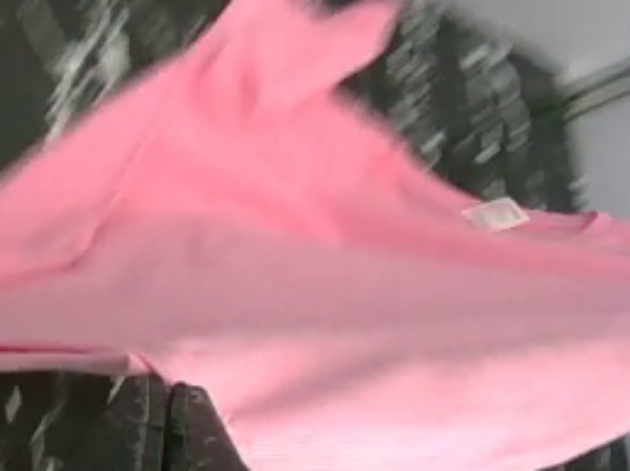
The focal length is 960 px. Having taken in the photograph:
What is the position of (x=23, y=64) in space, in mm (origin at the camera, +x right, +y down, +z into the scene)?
(-177, -104, 565)

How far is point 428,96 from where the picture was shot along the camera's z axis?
87.5 cm

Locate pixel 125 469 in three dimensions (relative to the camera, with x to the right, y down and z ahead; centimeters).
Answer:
(-2.0, 2.5, 9.9)

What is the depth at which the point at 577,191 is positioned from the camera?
101.9 centimetres

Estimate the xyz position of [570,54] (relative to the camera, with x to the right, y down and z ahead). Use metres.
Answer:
(0.260, -0.186, 1.038)

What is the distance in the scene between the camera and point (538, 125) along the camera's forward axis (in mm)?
1001

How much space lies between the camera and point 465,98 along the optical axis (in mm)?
918

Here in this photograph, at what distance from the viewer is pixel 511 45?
3.301 ft

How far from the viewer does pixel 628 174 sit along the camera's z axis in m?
1.056

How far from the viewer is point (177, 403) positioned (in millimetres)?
127

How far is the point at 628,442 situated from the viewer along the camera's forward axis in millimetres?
980

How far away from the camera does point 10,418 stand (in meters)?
0.488
